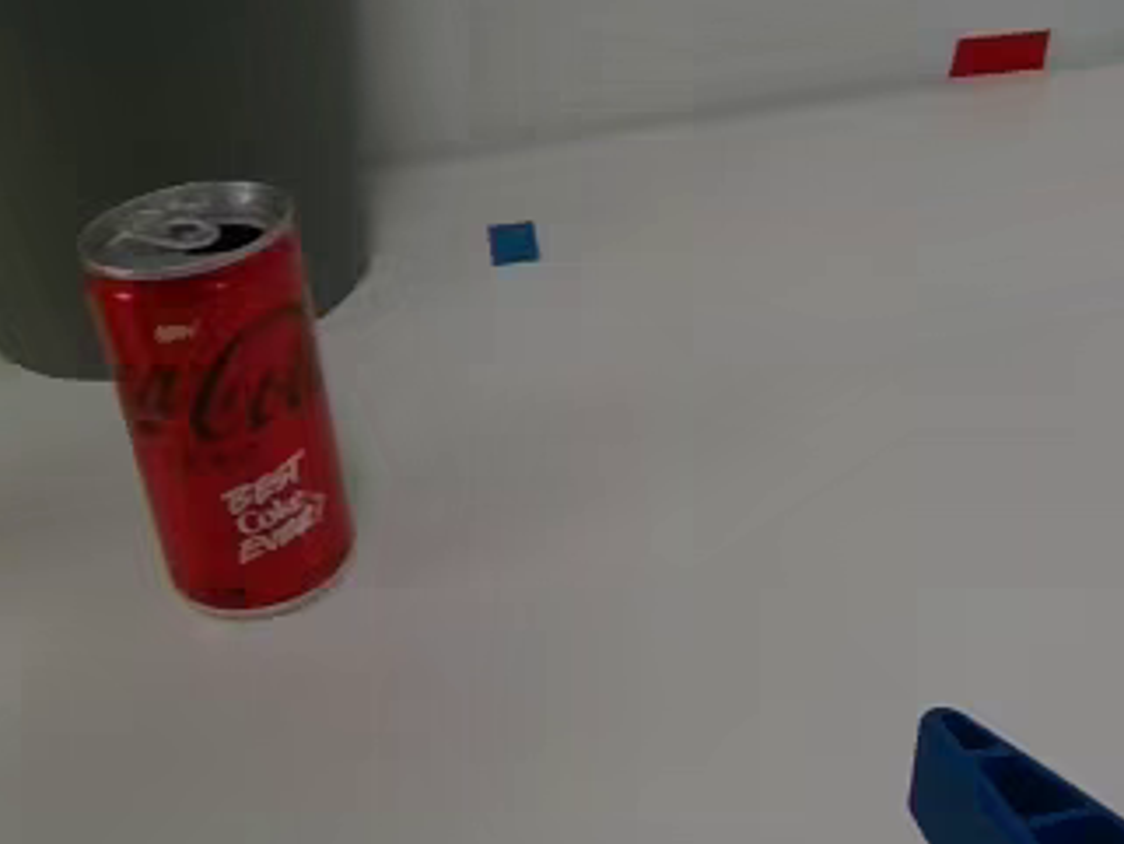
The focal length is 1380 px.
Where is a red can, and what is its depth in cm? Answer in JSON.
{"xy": [204, 330], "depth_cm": 32.4}
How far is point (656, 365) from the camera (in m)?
0.454
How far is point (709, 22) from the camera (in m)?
0.626
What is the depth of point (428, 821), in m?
0.298
